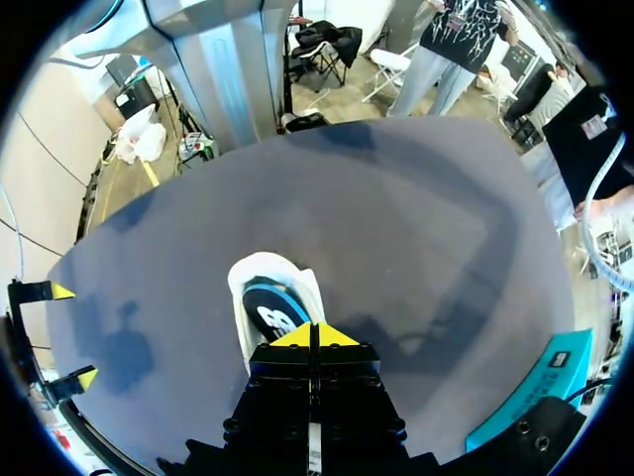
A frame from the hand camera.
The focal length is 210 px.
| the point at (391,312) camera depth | 249 mm |
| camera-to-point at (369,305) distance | 252 mm |
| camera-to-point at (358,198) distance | 300 mm |
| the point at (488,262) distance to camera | 272 mm |
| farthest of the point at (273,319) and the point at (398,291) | The point at (398,291) |
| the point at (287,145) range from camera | 332 mm |
